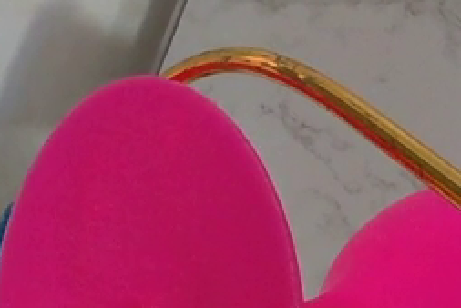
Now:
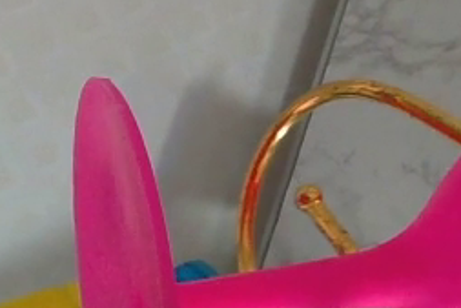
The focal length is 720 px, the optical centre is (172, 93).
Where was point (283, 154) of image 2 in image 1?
hidden
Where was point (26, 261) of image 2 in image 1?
out of view
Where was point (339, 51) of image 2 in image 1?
out of view
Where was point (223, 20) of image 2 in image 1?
out of view
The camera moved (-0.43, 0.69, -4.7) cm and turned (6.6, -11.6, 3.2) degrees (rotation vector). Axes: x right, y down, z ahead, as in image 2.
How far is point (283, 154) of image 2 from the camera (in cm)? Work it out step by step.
In image 1: hidden, so can't triangulate
Depth by eye: about 78.6 cm
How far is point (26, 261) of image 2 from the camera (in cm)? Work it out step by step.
In image 1: out of view, so can't triangulate
Depth by eye: about 69.8 cm
